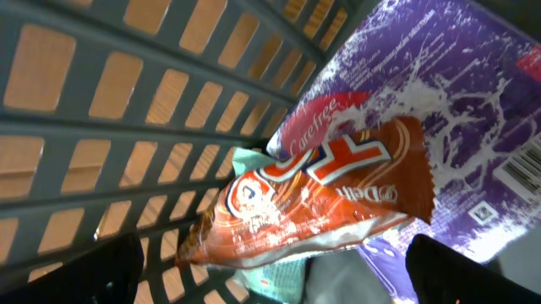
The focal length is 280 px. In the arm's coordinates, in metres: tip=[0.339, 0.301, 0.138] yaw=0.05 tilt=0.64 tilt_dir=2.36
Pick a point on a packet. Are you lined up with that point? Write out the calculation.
Packet: at (301, 208)
Where the gripper would land if it went straight down: (307, 223)
Gap right in the picture ≈ -0.004 m
Gap up in the picture ≈ 0.006 m
Picture right, in the arm's axes = (cos(yaw), sin(yaw)) = (cos(0.05), sin(0.05)) = (0.999, 0.050)
Picture up, in the arm's axes = (-sin(yaw), cos(yaw)) = (-0.050, 0.999)
Move = gap right × picture right + gap up × picture up = -0.004 × (0.999, 0.050) + 0.006 × (-0.050, 0.999) = (-0.004, 0.006) m
New position = tip + move = (0.339, 0.301) + (-0.004, 0.006) = (0.335, 0.307) m
Distance to move = √((-0.004)² + 0.006²) = 0.007 m
Lined up (within 0.02 m)? 0.007 < 0.02, so yes
